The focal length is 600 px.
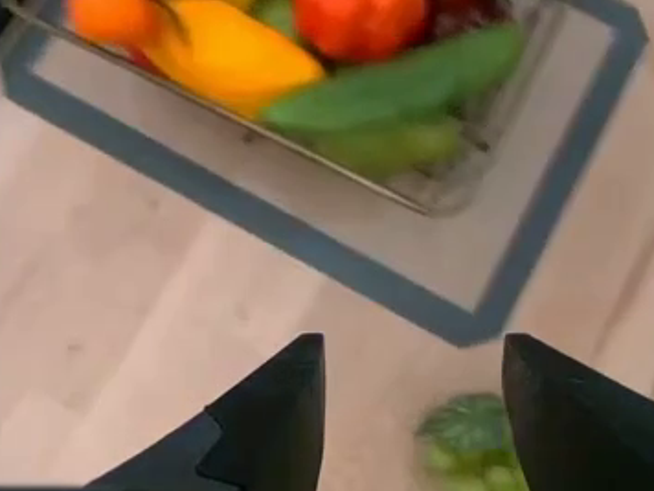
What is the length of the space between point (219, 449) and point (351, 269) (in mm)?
357

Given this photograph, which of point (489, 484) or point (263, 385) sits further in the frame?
point (489, 484)

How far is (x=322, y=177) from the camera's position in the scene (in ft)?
1.421

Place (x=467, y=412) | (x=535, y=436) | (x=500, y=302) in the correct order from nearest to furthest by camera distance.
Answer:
1. (x=535, y=436)
2. (x=467, y=412)
3. (x=500, y=302)

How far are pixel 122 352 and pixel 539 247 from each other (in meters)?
0.301

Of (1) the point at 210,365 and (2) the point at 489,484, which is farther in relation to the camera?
(1) the point at 210,365

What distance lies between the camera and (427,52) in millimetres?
339

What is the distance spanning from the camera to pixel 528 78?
0.437m

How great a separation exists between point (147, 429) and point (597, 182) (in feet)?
1.188

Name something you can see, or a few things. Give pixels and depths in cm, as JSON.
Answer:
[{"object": "green grapes", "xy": [474, 482], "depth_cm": 34.6}]

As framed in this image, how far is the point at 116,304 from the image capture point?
0.422 meters

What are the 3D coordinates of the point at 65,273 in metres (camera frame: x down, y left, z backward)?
(0.020, 0.183, -0.426)

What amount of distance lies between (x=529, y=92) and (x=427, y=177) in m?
0.103

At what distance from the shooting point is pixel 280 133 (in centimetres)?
32.0

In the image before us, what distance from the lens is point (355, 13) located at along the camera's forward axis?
1.067 ft

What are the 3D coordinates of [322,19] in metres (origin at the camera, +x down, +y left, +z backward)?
(-0.126, 0.002, -0.333)

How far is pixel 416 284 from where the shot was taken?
416 mm

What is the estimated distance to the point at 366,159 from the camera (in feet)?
1.258
